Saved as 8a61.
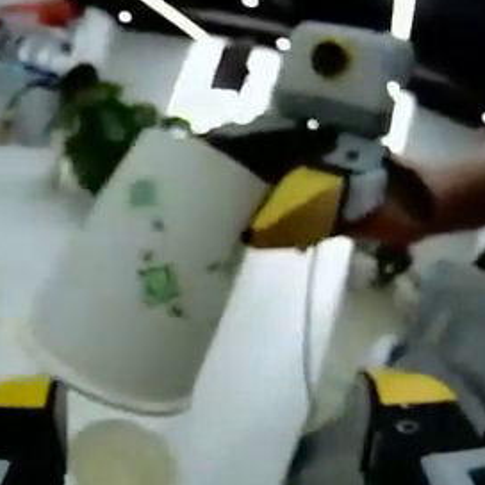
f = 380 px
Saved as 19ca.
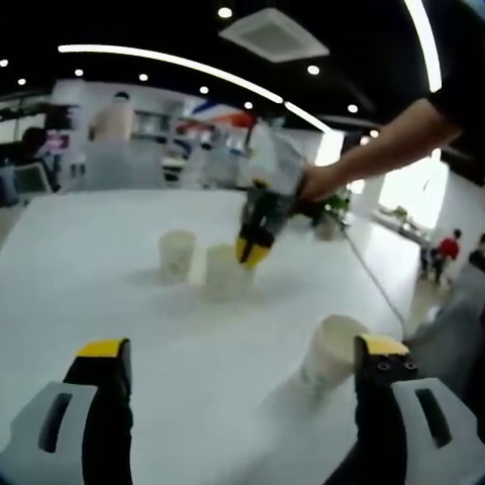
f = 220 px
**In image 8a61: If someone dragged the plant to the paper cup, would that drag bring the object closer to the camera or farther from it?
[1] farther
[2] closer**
2

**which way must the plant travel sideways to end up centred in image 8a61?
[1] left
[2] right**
2

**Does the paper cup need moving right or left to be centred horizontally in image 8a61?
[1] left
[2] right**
2

